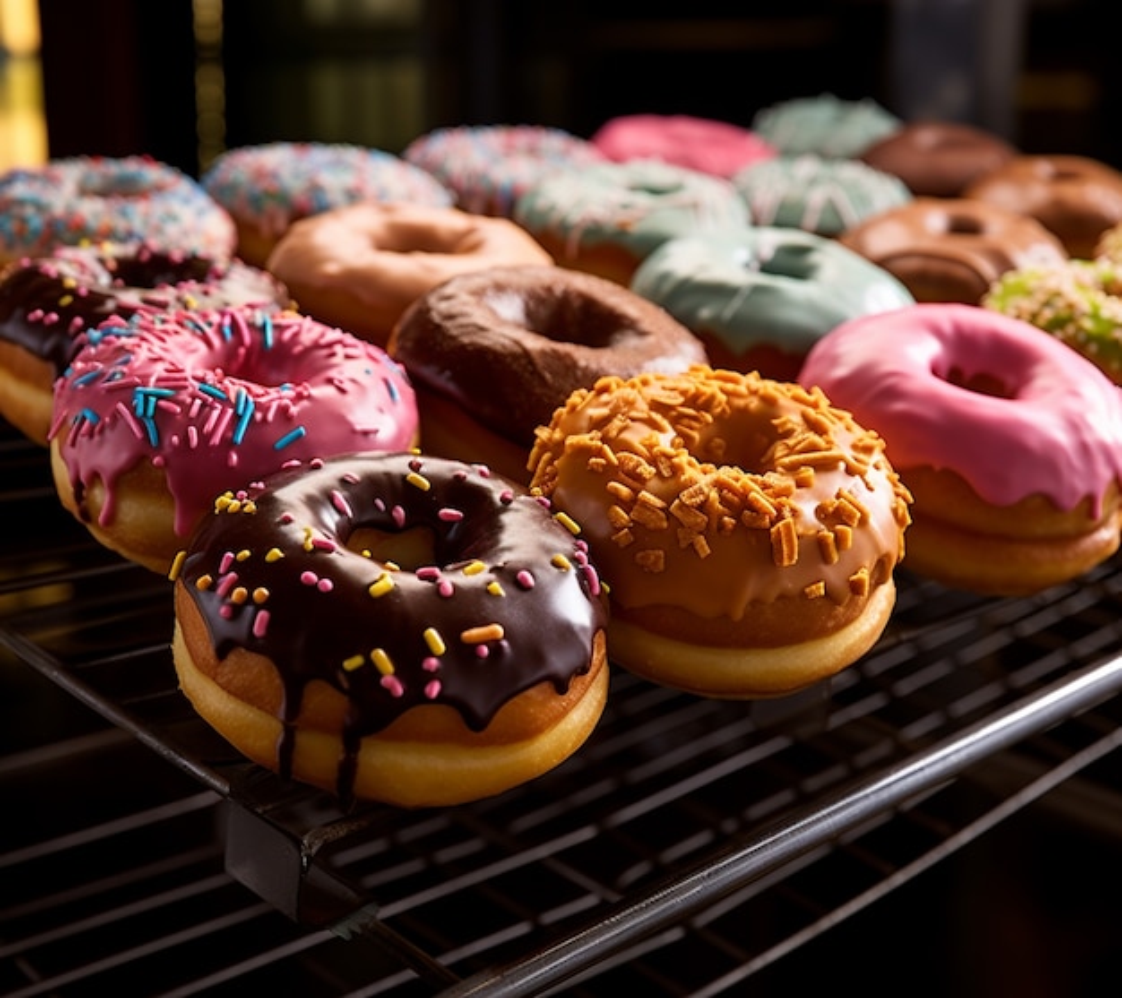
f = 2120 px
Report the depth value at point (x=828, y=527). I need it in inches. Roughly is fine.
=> Roughly 20 inches.
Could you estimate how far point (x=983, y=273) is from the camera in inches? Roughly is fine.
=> Roughly 28 inches.
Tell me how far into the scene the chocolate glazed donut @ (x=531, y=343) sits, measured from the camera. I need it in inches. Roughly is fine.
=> Roughly 22 inches.
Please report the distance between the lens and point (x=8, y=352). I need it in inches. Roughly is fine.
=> Roughly 23 inches.
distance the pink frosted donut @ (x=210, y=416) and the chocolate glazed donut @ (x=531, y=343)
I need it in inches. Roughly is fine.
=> Roughly 4 inches.
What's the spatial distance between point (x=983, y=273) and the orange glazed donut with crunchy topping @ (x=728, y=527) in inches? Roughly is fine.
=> Roughly 10 inches.
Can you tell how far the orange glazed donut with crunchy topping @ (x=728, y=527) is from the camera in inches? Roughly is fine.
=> Roughly 19 inches.
